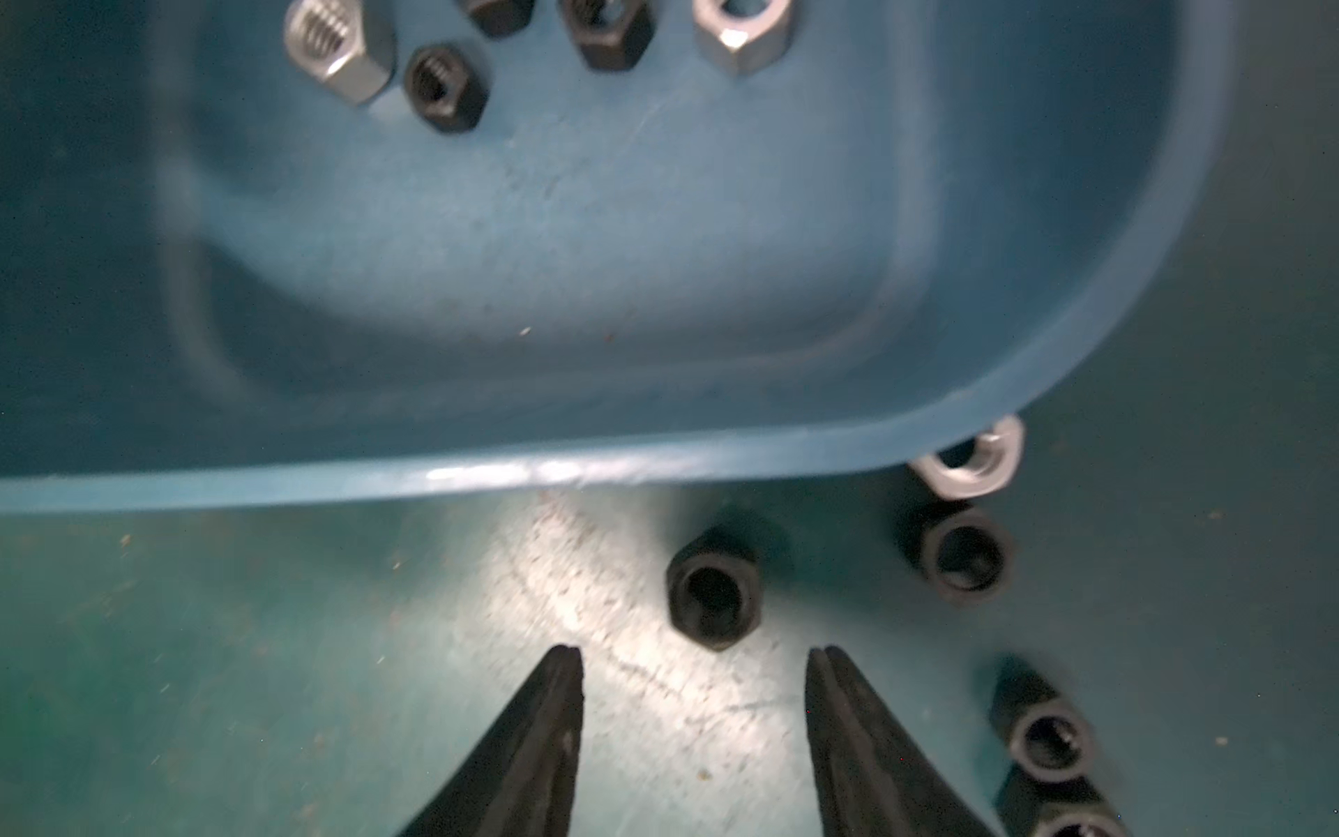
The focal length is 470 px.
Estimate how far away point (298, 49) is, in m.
0.131
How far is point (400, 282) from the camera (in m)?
0.140
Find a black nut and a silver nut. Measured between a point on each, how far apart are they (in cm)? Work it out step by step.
Black nut: at (611, 27), depth ≈ 12.1 cm
Silver nut: at (337, 33), depth ≈ 13.2 cm
Offset across the image ≈ 7.9 cm
Depth offset = 13.2 - 12.1 = 1.1 cm
Total distance = sqrt(offset across the image^2 + depth offset^2) = sqrt(7.9^2 + 1.1^2) = 8.0 cm
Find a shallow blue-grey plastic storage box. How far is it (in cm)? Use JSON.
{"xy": [704, 274], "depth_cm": 12.9}
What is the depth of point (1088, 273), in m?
0.062
